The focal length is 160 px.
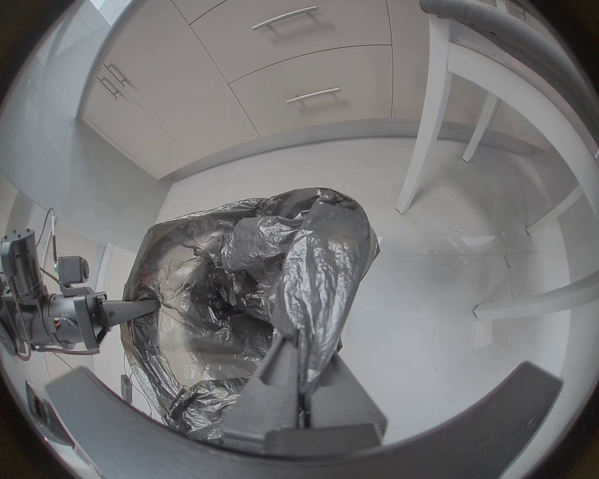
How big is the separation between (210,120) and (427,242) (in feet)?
2.574

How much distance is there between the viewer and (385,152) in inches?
18.77

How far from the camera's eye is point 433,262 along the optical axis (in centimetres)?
32.3

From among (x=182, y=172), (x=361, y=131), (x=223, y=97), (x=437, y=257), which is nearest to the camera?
(x=437, y=257)

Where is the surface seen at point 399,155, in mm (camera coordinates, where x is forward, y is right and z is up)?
(455, 342, 284)

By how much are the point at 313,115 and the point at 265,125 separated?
168mm

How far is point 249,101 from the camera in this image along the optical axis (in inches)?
15.53

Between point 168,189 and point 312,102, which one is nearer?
point 312,102

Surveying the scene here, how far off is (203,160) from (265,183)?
43.2 cm

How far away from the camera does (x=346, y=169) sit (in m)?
0.497

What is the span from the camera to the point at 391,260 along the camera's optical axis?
0.360 m

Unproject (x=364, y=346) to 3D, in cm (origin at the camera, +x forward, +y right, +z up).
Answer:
(30.8, 14.9, -24.1)

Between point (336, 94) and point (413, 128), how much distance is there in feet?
0.994

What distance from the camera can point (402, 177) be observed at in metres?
0.425

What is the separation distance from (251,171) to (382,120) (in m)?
0.538

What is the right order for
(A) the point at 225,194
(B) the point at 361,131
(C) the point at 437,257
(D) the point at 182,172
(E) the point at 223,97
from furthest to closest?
(D) the point at 182,172
(A) the point at 225,194
(B) the point at 361,131
(E) the point at 223,97
(C) the point at 437,257

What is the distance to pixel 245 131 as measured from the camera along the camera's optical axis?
508 mm

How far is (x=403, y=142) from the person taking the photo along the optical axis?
471 mm

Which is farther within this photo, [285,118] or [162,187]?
[162,187]

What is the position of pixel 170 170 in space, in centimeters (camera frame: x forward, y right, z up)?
(70.0, -70.4, 37.9)

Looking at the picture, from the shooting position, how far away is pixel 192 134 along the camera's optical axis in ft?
1.650

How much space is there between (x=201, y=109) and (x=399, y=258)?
29.94 inches

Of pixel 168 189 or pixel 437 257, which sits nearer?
pixel 437 257
